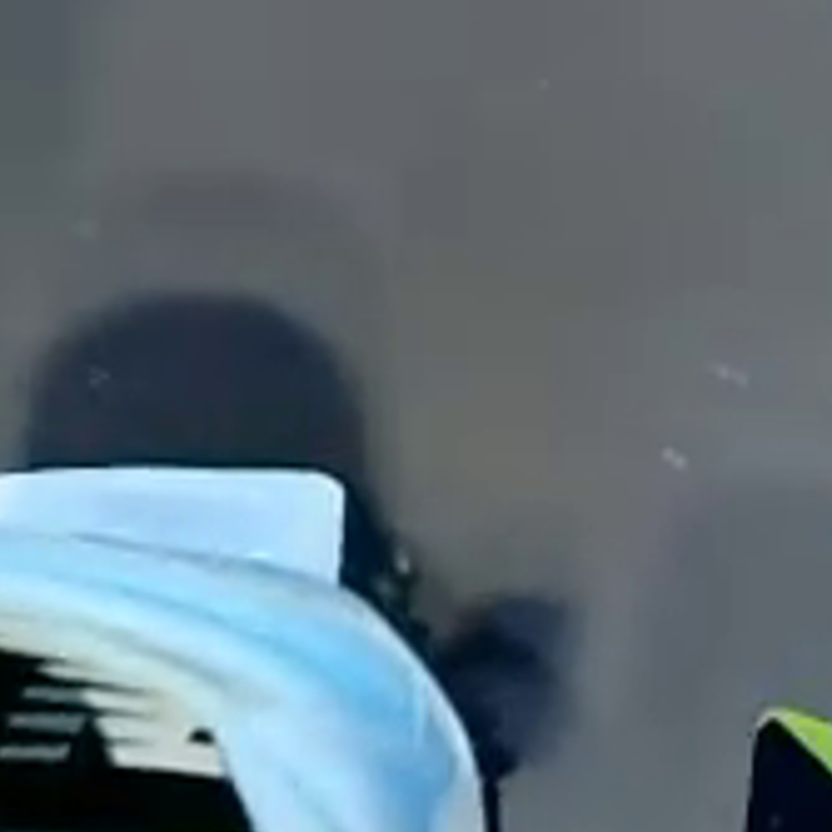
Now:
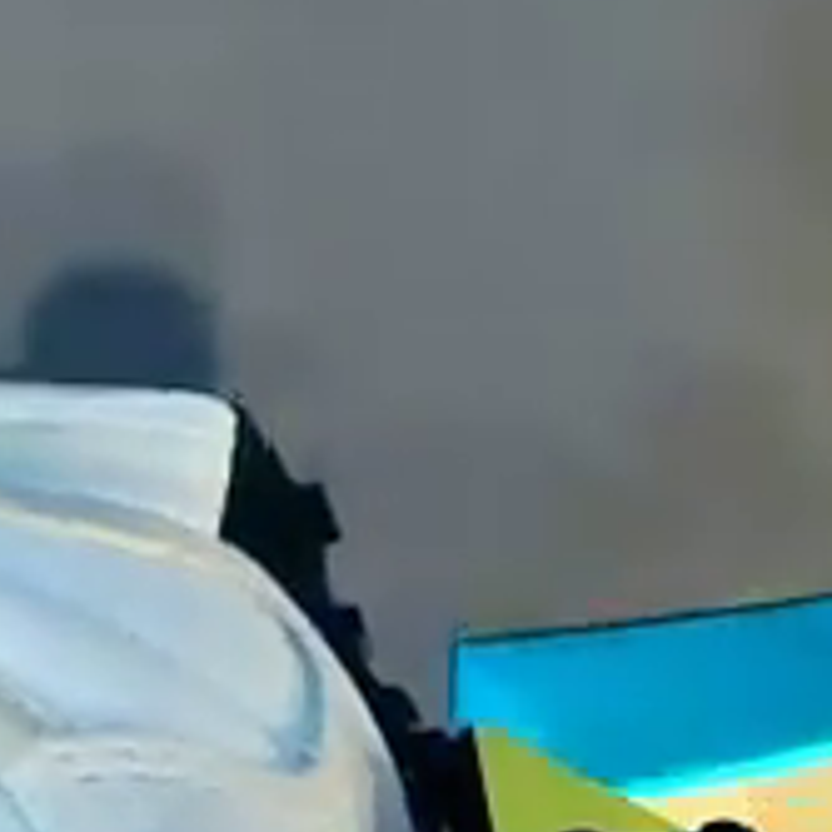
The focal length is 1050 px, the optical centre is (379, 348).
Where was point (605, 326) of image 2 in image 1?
out of view
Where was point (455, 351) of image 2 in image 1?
out of view
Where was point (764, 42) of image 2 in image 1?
out of view
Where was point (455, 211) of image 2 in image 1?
out of view
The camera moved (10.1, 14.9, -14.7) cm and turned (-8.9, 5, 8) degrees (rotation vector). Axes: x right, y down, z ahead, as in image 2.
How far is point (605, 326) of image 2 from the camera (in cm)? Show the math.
In image 1: out of view, so can't triangulate
Depth by eye: about 42.9 cm
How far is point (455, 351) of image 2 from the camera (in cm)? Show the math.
In image 1: out of view, so can't triangulate
Depth by eye: about 41.5 cm
